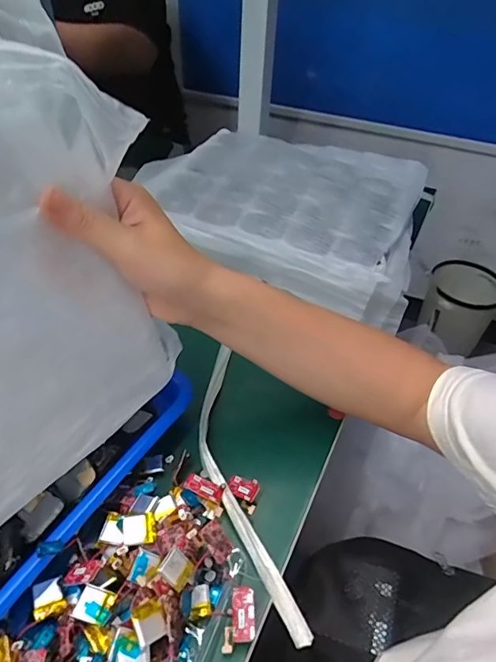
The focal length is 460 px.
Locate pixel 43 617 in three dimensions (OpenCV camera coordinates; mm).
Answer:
(-127, 177, 282)

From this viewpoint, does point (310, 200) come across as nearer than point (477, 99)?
Yes

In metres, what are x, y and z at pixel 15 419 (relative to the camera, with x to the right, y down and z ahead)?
(-0.137, 0.052, 0.268)

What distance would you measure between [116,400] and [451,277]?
109.9 centimetres

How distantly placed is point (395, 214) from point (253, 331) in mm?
280

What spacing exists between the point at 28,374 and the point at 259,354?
158 millimetres

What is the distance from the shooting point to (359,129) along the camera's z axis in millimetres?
1039

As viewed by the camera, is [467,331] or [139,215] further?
[467,331]

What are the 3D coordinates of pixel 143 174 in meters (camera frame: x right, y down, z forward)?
(-0.132, -0.196, 0.575)

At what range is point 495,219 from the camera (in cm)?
105.2

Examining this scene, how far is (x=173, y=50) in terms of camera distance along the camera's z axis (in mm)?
1194

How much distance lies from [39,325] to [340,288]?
0.941 feet

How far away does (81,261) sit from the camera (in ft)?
0.908

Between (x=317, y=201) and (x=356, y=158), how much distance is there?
0.106 meters

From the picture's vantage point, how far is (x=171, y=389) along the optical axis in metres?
0.395

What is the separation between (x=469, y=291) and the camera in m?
1.192

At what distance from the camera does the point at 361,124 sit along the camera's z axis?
101.9 cm

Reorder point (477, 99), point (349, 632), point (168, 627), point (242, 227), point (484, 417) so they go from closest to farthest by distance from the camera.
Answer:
point (168, 627), point (484, 417), point (349, 632), point (242, 227), point (477, 99)

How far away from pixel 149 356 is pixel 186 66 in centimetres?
112.0

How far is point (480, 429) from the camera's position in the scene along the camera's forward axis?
1.023 feet

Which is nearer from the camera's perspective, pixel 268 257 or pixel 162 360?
pixel 162 360

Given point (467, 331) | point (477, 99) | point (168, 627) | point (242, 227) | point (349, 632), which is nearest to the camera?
point (168, 627)

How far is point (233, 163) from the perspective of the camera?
0.573 metres
